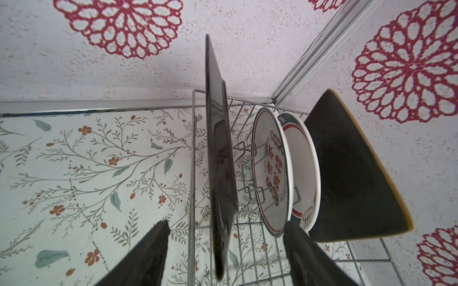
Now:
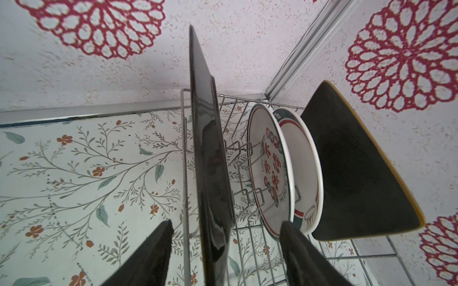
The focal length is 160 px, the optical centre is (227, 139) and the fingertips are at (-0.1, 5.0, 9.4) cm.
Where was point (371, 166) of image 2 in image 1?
[368, 173]
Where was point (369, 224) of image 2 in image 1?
[363, 228]
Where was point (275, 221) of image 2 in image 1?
[274, 219]
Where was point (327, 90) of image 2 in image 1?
[330, 99]
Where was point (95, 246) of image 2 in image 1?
[109, 228]
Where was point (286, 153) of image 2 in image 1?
[288, 155]
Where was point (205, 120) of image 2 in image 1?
[216, 119]
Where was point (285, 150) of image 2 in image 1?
[286, 152]
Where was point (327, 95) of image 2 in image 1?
[330, 103]
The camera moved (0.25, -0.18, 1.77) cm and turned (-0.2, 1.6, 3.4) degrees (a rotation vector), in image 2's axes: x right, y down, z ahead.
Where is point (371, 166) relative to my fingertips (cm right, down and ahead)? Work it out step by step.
In image 1: (368, 173)
Lens distortion: small
Corrected for the turn = (368, 173) rotated by (0.2, -1.6, -3.4) degrees = (362, 164)
Disparity in x = 362 − 371 = -9 px, too small to triangulate
Depth ≈ 19.3 cm
Right of the camera ≈ 17.4 cm
Down from the camera ≈ 3.1 cm
Offset = (right, down, depth) − fingertips = (17.4, 3.1, 19.3) − (-0.1, 5.0, 9.4) = (17.5, -1.9, 9.9) cm
Between the fingers? no
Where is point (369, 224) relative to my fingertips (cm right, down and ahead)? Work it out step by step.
In image 1: (363, 228)
Lens distortion: small
Corrected for the turn = (363, 228) rotated by (0.2, -1.6, -3.4) degrees = (360, 217)
Disparity in x = 360 − 369 = -9 px, too small to triangulate
Depth ≈ 20.2 cm
Right of the camera ≈ 18.0 cm
Down from the camera ≈ 10.1 cm
Offset = (right, down, depth) − fingertips = (18.0, 10.1, 20.2) − (-0.1, 5.0, 9.4) = (18.1, 5.1, 10.8) cm
Between the fingers? no
